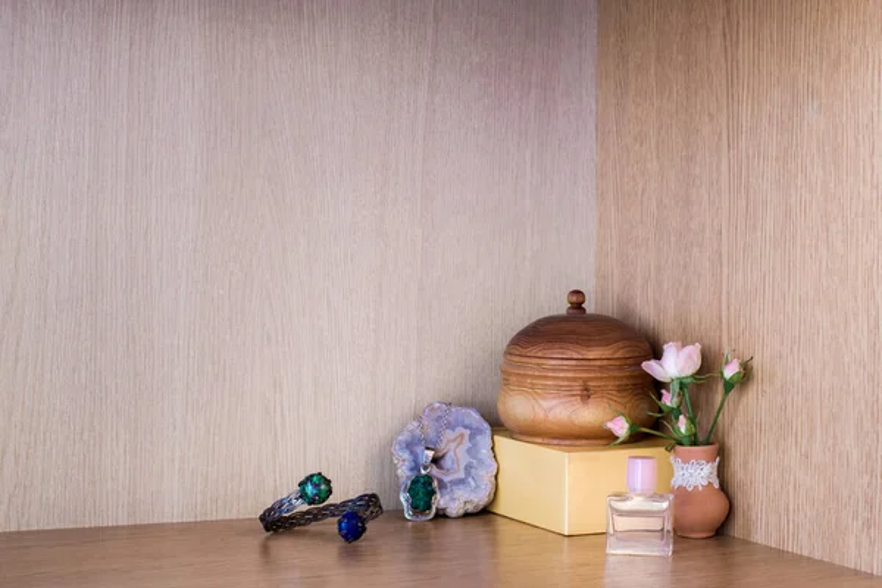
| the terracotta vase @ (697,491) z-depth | 96.8 cm |
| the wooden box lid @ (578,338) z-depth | 100.7 cm |
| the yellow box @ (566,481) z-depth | 97.5 cm |
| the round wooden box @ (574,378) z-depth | 99.7 cm |
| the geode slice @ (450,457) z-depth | 103.6 cm |
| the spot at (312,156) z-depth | 103.7 cm |
